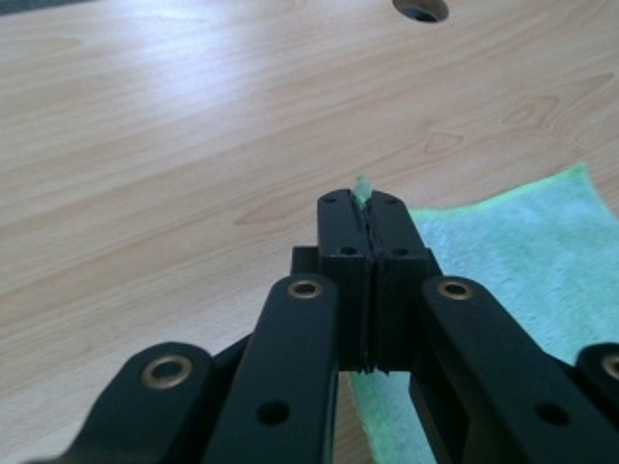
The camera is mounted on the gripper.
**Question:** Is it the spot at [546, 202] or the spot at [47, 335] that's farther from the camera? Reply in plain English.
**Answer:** The spot at [546, 202] sits farther back.

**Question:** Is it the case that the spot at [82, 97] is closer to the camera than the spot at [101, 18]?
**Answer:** Yes.

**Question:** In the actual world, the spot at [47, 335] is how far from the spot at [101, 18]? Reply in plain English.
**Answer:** Around 0.222m.

